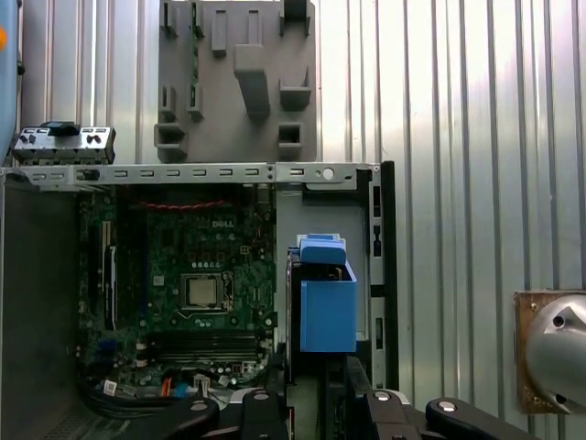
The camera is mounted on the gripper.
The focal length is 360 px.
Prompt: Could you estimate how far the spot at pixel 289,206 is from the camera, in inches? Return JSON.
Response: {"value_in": 12.6}

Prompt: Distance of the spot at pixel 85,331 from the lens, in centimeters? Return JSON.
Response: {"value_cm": 44.6}

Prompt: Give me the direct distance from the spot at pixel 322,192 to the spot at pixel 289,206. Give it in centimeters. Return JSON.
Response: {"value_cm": 3.2}

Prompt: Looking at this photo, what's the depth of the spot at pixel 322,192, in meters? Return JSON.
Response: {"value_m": 0.311}

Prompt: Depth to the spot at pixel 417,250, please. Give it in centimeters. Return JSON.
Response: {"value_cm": 47.9}

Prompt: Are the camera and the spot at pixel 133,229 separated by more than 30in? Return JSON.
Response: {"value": false}

